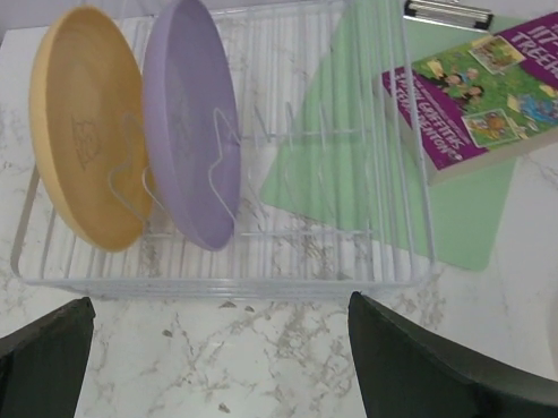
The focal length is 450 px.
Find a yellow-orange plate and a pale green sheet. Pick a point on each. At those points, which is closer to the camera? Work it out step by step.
Yellow-orange plate: pixel (85, 93), depth ≈ 36.6 cm
Pale green sheet: pixel (311, 169), depth ≈ 45.3 cm
Comparison: 36.6 < 45.3
Answer: yellow-orange plate
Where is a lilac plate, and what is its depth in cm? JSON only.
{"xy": [188, 99], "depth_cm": 34.9}
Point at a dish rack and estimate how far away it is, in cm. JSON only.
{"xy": [283, 256], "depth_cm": 42.3}
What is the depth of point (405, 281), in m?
0.394
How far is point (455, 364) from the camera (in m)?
0.088
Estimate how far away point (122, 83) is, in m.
0.407
